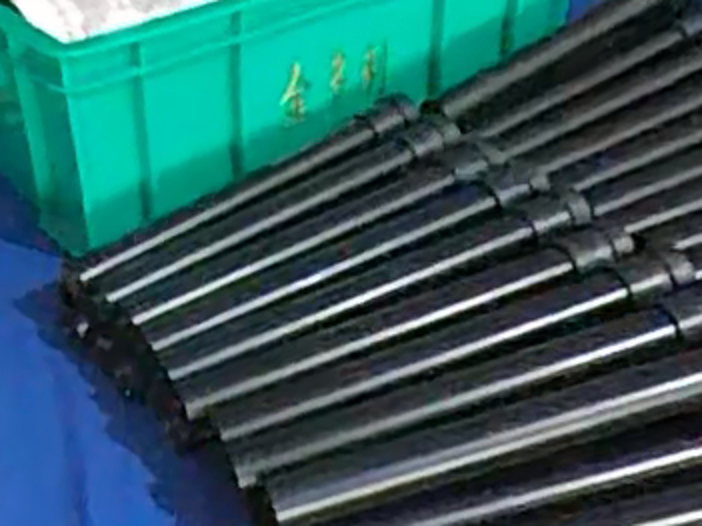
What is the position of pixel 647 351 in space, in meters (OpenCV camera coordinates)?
(0.132, 0.040, 0.550)

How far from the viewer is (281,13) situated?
0.68 metres

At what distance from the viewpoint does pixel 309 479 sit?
0.50 m

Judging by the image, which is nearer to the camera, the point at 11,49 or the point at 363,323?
the point at 363,323

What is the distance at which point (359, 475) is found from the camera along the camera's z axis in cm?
50.0

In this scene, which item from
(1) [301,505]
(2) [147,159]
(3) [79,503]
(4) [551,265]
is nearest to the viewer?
(1) [301,505]

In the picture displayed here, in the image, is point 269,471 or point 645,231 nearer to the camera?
point 269,471

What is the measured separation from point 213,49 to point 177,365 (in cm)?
20.0

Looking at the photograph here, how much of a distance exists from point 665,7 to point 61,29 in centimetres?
41.0

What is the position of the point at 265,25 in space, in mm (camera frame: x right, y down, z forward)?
(-50, -136, 677)

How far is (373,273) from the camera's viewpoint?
0.61m

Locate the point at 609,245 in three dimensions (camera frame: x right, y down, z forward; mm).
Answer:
(129, -9, 618)

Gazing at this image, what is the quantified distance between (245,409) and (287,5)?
0.26 meters

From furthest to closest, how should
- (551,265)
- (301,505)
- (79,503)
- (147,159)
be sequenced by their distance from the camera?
(147,159) > (551,265) > (79,503) > (301,505)

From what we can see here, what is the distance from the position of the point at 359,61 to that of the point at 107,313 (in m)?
0.25

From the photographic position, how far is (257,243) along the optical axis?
63.3 cm

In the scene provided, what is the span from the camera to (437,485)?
1.657 ft

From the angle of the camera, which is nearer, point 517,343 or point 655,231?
point 517,343

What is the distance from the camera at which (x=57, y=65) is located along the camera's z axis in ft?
2.02

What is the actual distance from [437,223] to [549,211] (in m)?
0.06

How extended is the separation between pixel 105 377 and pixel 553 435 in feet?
0.74

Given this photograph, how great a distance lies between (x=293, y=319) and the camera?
1.915ft

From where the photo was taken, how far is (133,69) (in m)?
0.64
